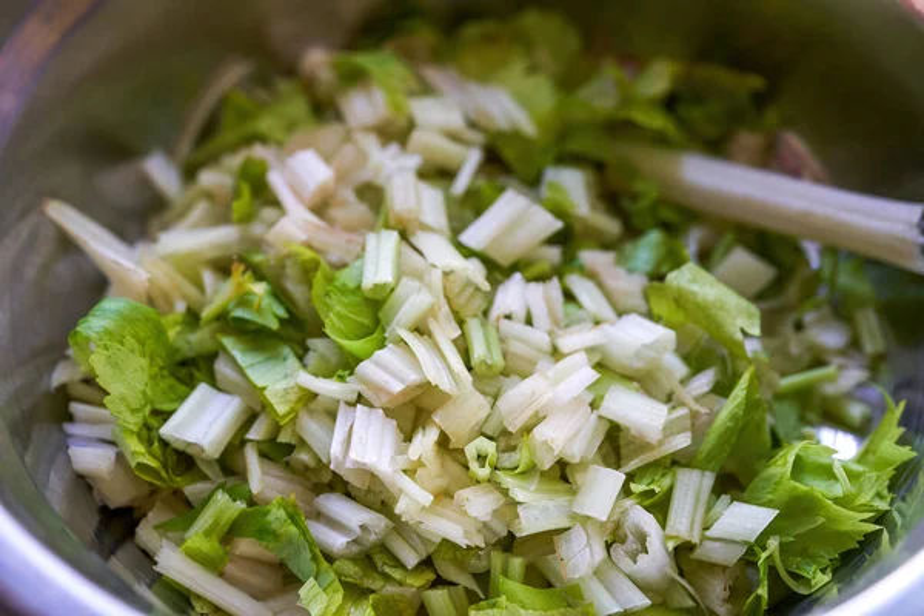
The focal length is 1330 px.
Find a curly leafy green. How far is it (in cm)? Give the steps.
Location: (136, 384)
Endpoints: (107, 297), (171, 485)
Size in the image = √((171 - 107)² + (485 - 297)²) = 199 px
Physical size ≈ 4.5 cm
Distance = focal length × physical size / size in the image = 1330 × 4.5 / 199 = 30.1 cm
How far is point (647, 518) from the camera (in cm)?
29.1
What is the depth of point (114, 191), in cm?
35.8
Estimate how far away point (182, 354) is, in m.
0.316
